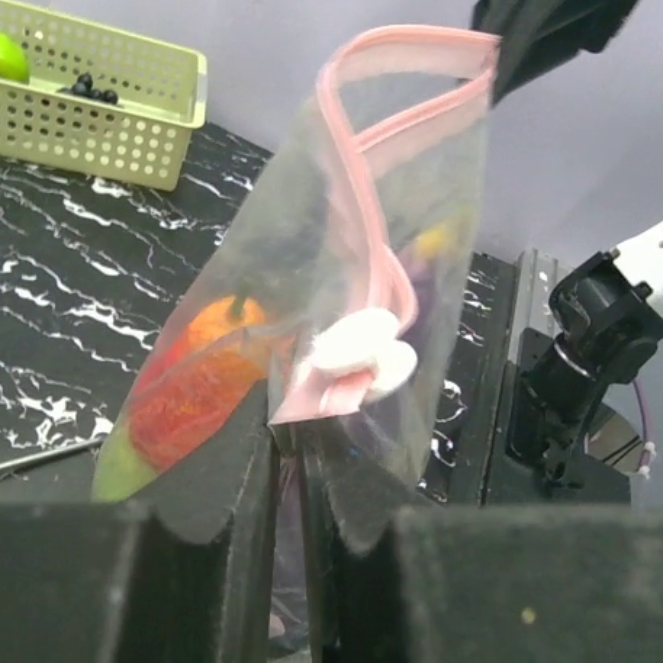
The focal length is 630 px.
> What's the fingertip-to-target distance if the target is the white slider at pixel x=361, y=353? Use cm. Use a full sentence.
The distance from the fingertips to the white slider at pixel x=361, y=353 is 5.1 centimetres.
